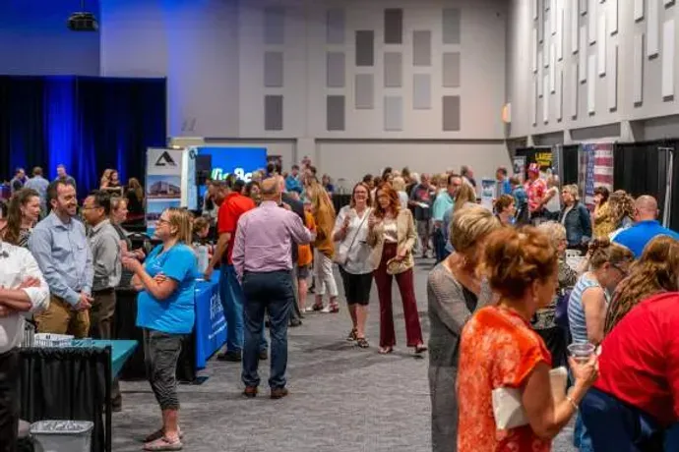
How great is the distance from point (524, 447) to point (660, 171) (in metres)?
9.69

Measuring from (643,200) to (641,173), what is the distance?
5.52 meters

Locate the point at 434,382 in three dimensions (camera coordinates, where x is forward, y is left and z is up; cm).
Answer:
(398, -36, -59)

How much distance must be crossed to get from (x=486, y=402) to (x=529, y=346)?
0.21 metres

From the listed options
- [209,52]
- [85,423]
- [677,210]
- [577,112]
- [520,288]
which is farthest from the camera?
[209,52]

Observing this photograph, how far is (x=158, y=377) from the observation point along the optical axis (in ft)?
19.3

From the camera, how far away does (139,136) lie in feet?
88.3

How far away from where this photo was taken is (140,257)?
24.3ft

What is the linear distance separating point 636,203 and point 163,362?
3798mm

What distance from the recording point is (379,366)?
28.3ft

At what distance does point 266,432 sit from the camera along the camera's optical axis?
6473mm

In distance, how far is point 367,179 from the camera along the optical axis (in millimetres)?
16297

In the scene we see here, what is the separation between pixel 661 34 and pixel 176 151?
581cm

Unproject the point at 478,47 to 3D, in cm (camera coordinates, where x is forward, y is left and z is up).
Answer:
(2592, -342, 439)

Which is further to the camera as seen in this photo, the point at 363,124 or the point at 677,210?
the point at 363,124

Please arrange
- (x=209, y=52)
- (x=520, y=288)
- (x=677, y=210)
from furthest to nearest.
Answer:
(x=209, y=52) → (x=677, y=210) → (x=520, y=288)

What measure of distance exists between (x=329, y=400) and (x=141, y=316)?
1.95m

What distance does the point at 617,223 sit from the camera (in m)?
8.96

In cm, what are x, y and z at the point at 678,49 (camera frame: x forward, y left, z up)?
(1156, -372, 194)

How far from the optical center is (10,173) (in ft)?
90.3

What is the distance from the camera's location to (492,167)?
1030 inches

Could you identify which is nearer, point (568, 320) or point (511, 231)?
point (511, 231)

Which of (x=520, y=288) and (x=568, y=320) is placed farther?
(x=568, y=320)
